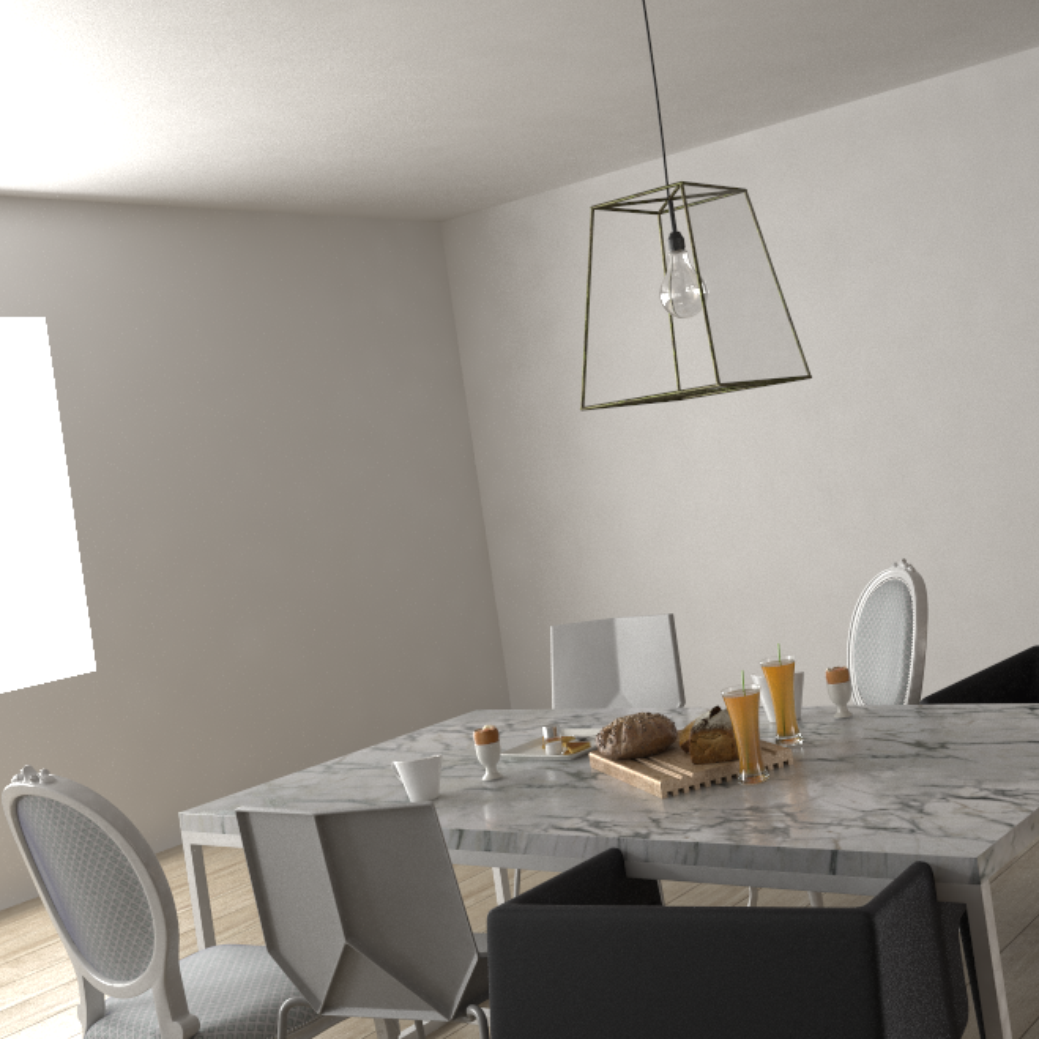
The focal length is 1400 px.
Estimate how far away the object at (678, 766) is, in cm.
262.3
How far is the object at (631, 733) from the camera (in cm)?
266.8
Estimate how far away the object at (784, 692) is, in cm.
267.7
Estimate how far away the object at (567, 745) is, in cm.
293.3
